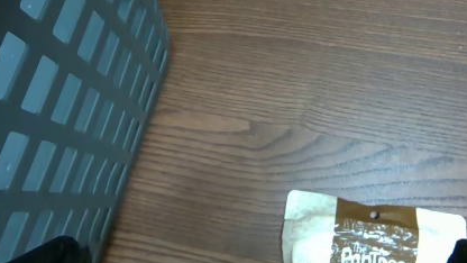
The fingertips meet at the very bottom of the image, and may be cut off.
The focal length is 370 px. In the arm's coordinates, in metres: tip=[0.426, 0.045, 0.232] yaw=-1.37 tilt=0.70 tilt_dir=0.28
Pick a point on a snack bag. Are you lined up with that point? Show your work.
Snack bag: at (365, 253)
Where the gripper would land if lowered vertically: (273, 232)
Error right in the image ≈ 0.080 m
Error up in the image ≈ -0.016 m
Image right, in the arm's axes = (cos(yaw), sin(yaw)) = (cos(-1.37), sin(-1.37)) = (0.199, -0.980)
Image up, in the arm's axes = (-sin(yaw), cos(yaw)) = (0.980, 0.199)
Move = error right × image right + error up × image up = 0.080 × (0.199, -0.980) + (-0.016) × (0.980, 0.199) = (0.000, -0.082) m
Goal = tip + move = (0.426, 0.045) + (0.000, -0.082) = (0.426, -0.037) m
Length of the move = √(0.000² + (-0.082)²) = 0.082 m
Lined up (within 0.02 m)? 0.082 ≥ 0.02, so no
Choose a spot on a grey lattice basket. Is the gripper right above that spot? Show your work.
Grey lattice basket: at (34, 38)
Where the gripper would land if lowered vertically: (273, 232)
Error right in the image ≈ -0.104 m
Error up in the image ≈ 0.089 m
Image right, in the arm's axes = (cos(yaw), sin(yaw)) = (cos(-1.37), sin(-1.37)) = (0.199, -0.980)
Image up, in the arm's axes = (-sin(yaw), cos(yaw)) = (0.980, 0.199)
Move = error right × image right + error up × image up = -0.104 × (0.199, -0.980) + 0.089 × (0.980, 0.199) = (0.067, 0.120) m
Goal = tip + move = (0.426, 0.045) + (0.067, 0.120) = (0.493, 0.165) m
Length of the move = √(0.067² + 0.120²) = 0.137 m
Lined up (within 0.02 m)? 0.137 ≥ 0.02, so no
